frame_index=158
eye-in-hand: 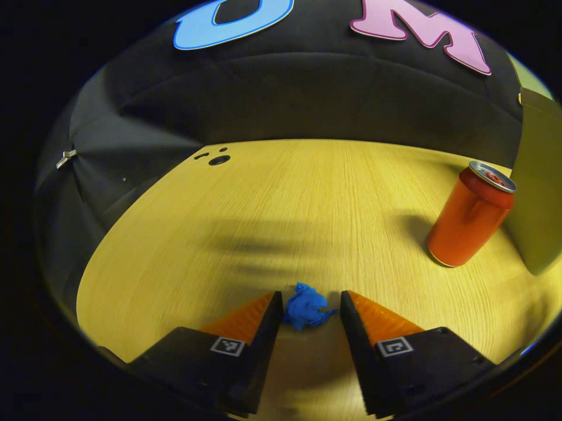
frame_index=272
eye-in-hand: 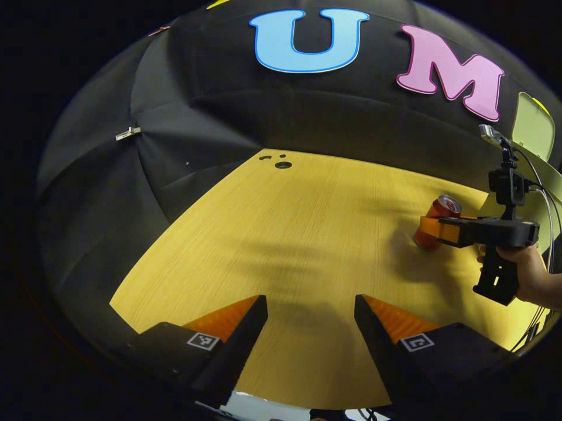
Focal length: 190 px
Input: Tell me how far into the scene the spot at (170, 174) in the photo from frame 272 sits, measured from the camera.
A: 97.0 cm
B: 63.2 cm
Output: B: 63.2 cm
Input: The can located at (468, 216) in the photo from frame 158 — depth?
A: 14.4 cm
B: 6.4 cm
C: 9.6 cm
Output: C: 9.6 cm
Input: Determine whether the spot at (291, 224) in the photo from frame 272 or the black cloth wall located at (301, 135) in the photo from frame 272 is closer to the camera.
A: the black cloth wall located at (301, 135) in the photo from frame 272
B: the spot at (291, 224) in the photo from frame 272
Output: B: the spot at (291, 224) in the photo from frame 272
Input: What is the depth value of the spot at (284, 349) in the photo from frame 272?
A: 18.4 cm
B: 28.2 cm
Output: A: 18.4 cm
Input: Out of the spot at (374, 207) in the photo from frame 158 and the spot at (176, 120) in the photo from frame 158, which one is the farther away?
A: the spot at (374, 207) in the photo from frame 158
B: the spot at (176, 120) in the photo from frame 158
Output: B: the spot at (176, 120) in the photo from frame 158
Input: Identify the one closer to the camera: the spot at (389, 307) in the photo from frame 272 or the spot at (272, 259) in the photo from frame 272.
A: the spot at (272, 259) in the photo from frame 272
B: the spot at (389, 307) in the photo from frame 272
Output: B: the spot at (389, 307) in the photo from frame 272
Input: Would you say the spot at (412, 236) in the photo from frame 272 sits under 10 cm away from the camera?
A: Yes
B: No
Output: B: No
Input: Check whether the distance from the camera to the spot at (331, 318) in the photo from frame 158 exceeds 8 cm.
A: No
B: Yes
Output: B: Yes
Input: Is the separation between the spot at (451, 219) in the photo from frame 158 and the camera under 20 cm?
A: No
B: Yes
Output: B: Yes
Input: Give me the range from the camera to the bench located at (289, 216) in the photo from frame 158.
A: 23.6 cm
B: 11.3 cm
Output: A: 23.6 cm
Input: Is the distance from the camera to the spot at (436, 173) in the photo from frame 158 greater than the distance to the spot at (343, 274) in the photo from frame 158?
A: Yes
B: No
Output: A: Yes
